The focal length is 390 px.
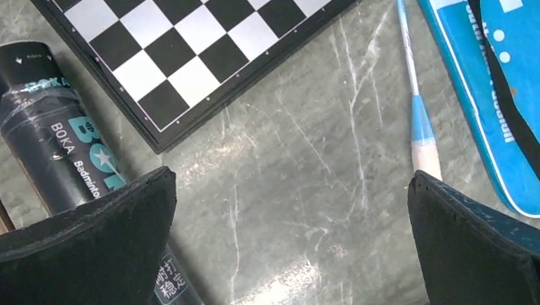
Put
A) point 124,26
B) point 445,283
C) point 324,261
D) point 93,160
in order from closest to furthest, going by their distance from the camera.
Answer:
point 445,283 → point 93,160 → point 124,26 → point 324,261

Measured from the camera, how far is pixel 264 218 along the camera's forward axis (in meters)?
0.399

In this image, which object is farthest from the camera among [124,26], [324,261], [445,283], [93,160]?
[324,261]

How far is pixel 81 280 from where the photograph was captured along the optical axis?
93 millimetres

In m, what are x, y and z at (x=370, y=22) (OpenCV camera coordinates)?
(0.106, -0.138, 0.399)

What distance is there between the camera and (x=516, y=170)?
0.384 meters

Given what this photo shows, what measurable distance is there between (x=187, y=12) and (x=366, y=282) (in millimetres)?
322

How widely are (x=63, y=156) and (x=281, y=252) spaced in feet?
0.702

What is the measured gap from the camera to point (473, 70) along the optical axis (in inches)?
15.14

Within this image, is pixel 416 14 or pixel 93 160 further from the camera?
pixel 416 14

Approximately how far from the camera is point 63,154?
1.100ft

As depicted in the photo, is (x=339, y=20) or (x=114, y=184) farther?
(x=339, y=20)

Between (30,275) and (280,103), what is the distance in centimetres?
33.5

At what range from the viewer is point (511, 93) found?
15.26 inches

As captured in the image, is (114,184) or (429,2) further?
(429,2)

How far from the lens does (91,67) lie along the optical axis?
0.377 metres

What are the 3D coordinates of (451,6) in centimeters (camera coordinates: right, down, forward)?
(18.9, -15.2, 38.4)

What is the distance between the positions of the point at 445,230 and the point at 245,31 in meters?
0.313

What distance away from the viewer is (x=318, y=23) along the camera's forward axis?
0.378 m

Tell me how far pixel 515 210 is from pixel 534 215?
20 millimetres

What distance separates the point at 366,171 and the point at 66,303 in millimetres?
343

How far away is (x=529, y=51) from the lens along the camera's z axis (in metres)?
0.389

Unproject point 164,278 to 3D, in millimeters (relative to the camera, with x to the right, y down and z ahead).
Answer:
(-88, 105, 346)
